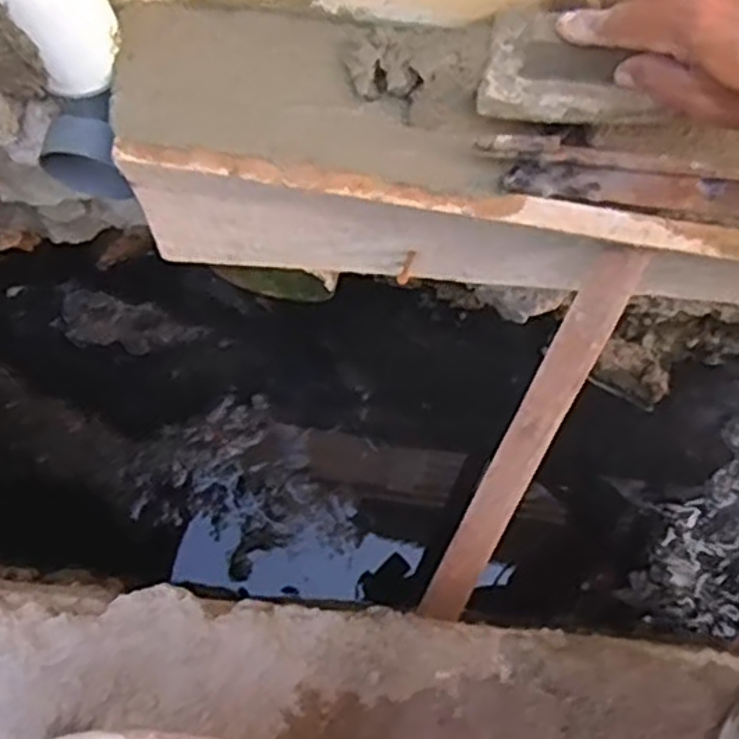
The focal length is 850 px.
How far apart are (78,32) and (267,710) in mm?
400

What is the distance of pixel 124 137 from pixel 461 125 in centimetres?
19.7

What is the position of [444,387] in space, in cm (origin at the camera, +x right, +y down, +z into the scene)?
(8.0, 1.9, 90.0)

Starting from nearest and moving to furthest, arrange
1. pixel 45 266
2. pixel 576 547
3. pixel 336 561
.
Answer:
1. pixel 336 561
2. pixel 45 266
3. pixel 576 547

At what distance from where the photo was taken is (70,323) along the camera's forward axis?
2.942 feet

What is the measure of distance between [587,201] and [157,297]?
1.755 ft

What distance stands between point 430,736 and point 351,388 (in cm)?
45.5

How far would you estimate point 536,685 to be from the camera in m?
0.49

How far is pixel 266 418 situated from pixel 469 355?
0.23 m

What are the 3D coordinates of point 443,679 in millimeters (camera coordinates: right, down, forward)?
(43, 182, 492)

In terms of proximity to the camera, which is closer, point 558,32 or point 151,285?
point 558,32

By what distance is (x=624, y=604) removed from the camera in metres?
0.83

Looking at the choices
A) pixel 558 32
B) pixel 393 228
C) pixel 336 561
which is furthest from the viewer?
pixel 336 561

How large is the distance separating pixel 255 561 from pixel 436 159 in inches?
19.01

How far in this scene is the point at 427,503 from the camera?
854mm

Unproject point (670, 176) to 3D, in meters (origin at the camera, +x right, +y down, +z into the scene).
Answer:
(0.170, -0.109, 0.475)

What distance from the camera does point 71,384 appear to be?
0.88m

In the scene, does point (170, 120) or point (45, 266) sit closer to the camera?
point (170, 120)

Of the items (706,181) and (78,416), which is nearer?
(706,181)

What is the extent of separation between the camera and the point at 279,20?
0.51 meters

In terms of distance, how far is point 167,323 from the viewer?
35.28 inches

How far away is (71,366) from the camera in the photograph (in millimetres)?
891

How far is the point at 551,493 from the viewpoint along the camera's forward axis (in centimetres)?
150.6
